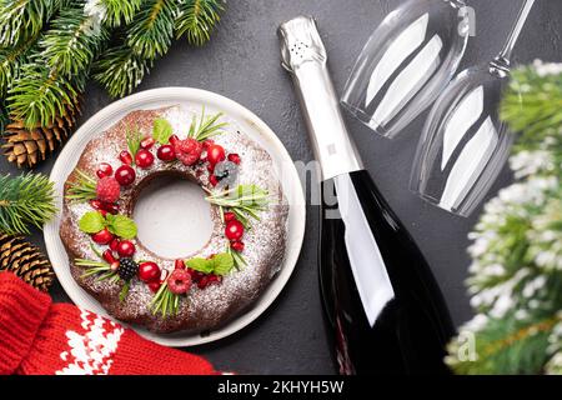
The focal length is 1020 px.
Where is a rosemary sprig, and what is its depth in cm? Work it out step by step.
Position in the image: (241, 201)
Opposite edges: (205, 199), (269, 203)
Size in pixels = √((269 - 205)² + (203 - 199)²) = 64 px
Actual size ≈ 4.9 cm
Depth = focal length × actual size / size in pixels = 1020 × 4.9 / 64 = 78.1 cm
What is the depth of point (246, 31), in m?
0.843
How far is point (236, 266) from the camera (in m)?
0.786
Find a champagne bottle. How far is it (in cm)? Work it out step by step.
Position in the image: (364, 239)
Opposite edges: (294, 19), (406, 371)
Size in pixels = √((406 - 294)² + (371 - 19)²) = 369 px
Actual size ≈ 27.9 cm
Depth = focal length × actual size / size in pixels = 1020 × 27.9 / 369 = 77.1 cm
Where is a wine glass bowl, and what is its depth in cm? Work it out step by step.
Position in the image: (463, 141)
Opposite edges: (442, 208), (487, 65)
Size in pixels = √((487 - 442)² + (208 - 65)²) = 150 px
Actual size ≈ 10.8 cm
Depth = focal length × actual size / size in pixels = 1020 × 10.8 / 150 = 73.4 cm
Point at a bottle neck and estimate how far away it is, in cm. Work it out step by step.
Position in the image: (317, 98)
Opposite edges: (292, 19), (342, 174)
Size in pixels = √((342 - 292)² + (174 - 19)²) = 163 px
Actual size ≈ 12.3 cm
Depth = focal length × actual size / size in pixels = 1020 × 12.3 / 163 = 77.0 cm
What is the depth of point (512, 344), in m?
0.546
